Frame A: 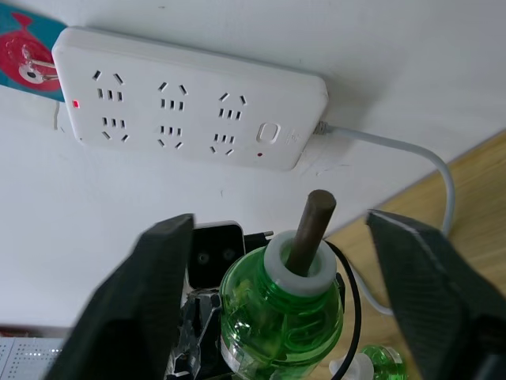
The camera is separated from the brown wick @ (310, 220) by 8 cm.
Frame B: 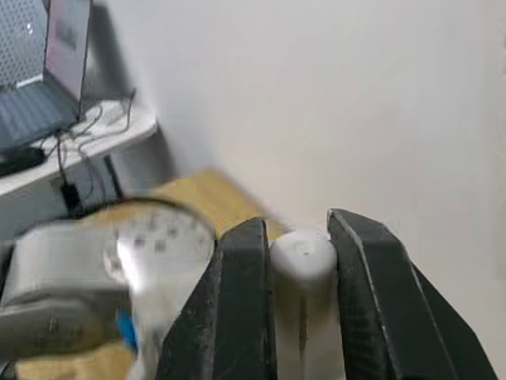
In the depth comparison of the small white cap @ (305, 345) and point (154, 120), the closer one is the small white cap @ (305, 345).
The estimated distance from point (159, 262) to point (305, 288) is 16 cm.
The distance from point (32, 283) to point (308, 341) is 19 cm.
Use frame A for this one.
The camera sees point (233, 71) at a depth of 24 cm.
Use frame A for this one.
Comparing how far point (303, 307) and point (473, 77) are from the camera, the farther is point (473, 77).
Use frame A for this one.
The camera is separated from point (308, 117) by 27 cm.
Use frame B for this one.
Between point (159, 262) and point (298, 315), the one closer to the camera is point (298, 315).
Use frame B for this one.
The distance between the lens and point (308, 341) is 10 cm.
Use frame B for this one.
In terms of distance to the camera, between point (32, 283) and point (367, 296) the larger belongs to point (32, 283).
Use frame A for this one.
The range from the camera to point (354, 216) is 47 cm.
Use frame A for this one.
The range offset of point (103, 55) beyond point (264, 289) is 12 cm.
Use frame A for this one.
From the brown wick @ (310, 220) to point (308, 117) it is 20 cm.
